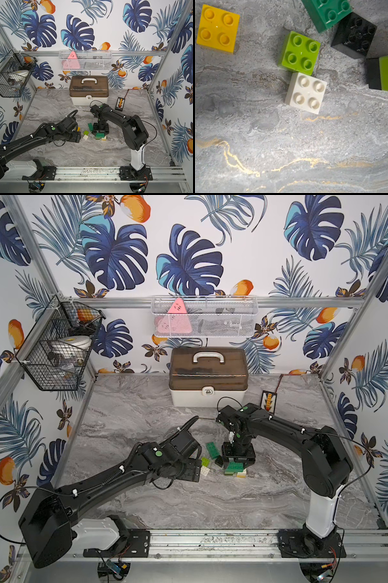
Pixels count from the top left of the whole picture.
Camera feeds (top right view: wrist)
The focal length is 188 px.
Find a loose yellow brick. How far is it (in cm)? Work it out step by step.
Location: (218, 28)
Endpoints: (199, 25), (237, 32)
Size in pixels = √((237 − 199)² + (32 − 25)²) = 39 px
Physical size ≈ 3.2 cm
Depth = focal length × physical size / size in pixels = 188 × 3.2 / 39 = 15.4 cm
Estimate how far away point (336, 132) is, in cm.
21.5
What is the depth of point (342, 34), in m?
0.19
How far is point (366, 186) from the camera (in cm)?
23.0
